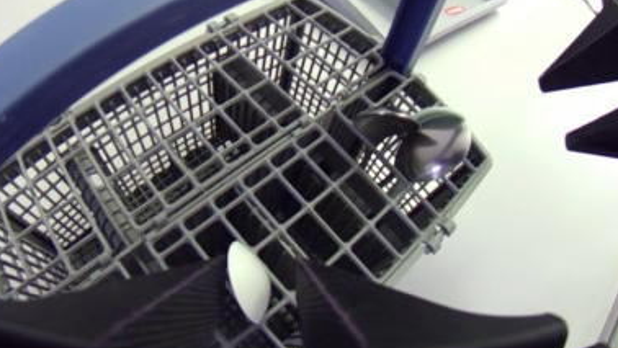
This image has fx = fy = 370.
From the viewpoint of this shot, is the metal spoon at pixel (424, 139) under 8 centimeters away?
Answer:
No
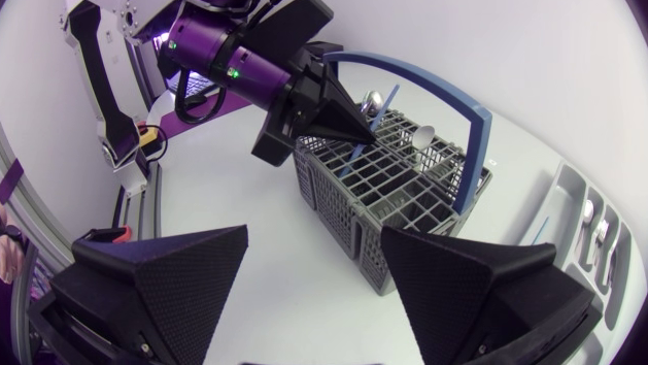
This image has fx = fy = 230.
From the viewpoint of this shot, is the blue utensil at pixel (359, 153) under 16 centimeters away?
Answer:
No
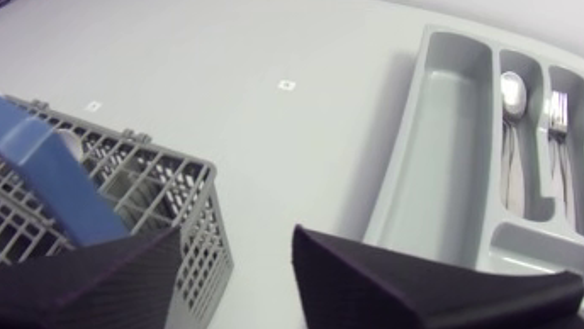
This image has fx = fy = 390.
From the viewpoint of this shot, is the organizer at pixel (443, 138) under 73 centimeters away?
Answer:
Yes
